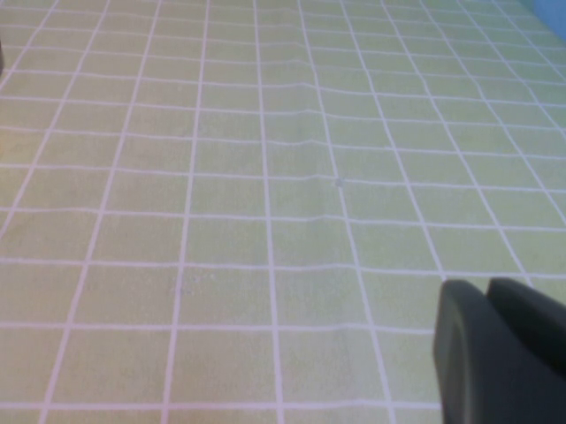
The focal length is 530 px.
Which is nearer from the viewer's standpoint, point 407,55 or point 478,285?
point 478,285

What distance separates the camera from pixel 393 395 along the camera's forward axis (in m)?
0.28

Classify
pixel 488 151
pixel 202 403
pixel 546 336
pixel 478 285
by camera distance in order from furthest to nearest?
pixel 488 151
pixel 478 285
pixel 202 403
pixel 546 336

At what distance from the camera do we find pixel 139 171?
0.40m

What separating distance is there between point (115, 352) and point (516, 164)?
365 millimetres

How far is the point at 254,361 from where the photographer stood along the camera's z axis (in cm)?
28.3

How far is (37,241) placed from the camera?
337mm

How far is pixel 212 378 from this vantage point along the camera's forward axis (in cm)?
27.3

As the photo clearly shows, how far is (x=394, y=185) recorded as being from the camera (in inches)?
16.77

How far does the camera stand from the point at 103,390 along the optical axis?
0.858 feet

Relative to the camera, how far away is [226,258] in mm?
342

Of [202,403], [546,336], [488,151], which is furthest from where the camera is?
[488,151]

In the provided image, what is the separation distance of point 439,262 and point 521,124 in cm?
24.3

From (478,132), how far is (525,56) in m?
0.21

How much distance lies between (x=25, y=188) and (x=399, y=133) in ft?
1.01

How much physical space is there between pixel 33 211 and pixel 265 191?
15.9 cm

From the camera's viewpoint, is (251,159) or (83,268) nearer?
(83,268)

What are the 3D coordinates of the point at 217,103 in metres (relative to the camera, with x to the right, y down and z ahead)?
(-0.058, -0.108, 0.485)

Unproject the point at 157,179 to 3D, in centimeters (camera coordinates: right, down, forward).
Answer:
(-9.1, -3.2, 39.6)

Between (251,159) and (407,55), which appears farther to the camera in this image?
(407,55)

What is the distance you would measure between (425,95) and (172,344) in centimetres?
38.5

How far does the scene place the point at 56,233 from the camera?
343mm

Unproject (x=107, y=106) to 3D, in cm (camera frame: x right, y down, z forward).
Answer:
(-14.8, -10.0, 46.0)
